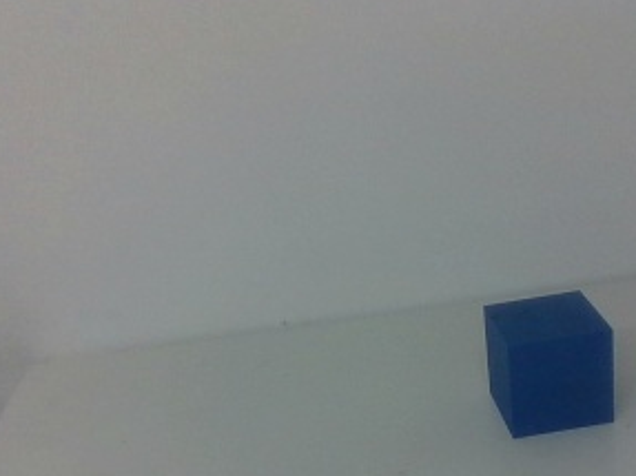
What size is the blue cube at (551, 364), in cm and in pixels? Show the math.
Real span ≈ 6.7 cm
Endpoints: (541, 298), (562, 429)
Span in the image = √((562 - 541)² + (429 - 298)²) = 133 px
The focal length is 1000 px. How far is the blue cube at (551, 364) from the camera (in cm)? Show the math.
Depth = focal length · real span / span in the image = 1000 · 6.7 / 133 = 50.4 cm
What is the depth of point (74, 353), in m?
0.665
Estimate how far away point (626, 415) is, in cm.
50.1
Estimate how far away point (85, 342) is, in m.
0.661
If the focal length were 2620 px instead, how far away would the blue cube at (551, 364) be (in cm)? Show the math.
Depth = focal length · real span / span in the image = 2620 · 6.7 / 133 = 132.0 cm
